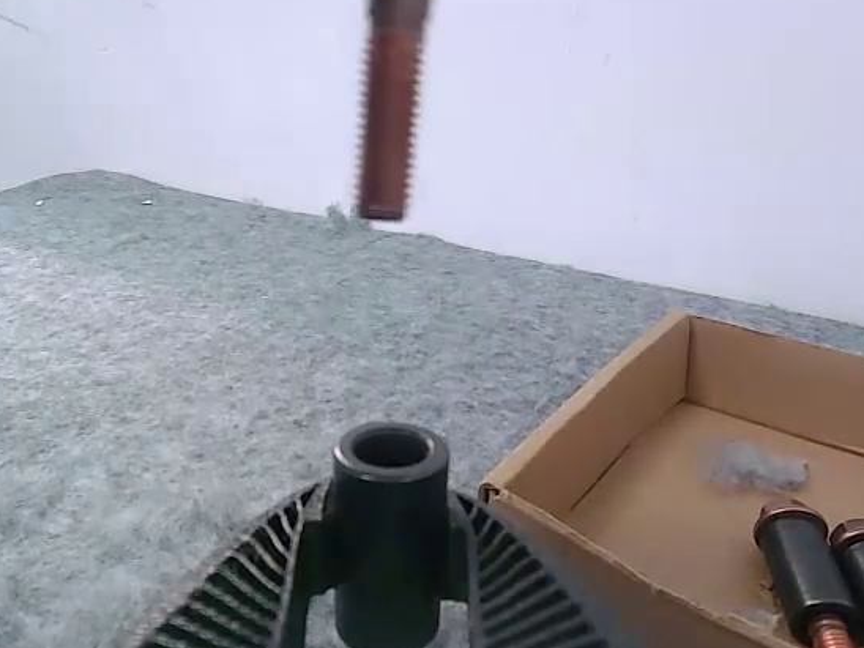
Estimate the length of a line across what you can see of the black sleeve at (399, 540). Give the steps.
True span: about 1.9 cm
Edge pixels: (330, 540), (450, 540)
Span in pixels = 450 - 330 = 120 px
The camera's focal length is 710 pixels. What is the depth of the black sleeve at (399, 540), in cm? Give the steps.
Depth = focal length * true span / span in pixels = 710 * 1.9 / 120 = 11.2 cm
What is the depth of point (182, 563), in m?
0.22
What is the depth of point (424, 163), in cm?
49.3
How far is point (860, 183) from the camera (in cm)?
36.8
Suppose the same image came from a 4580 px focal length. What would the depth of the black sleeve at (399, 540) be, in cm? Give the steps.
Depth = focal length * true span / span in pixels = 4580 * 1.9 / 120 = 72.5 cm
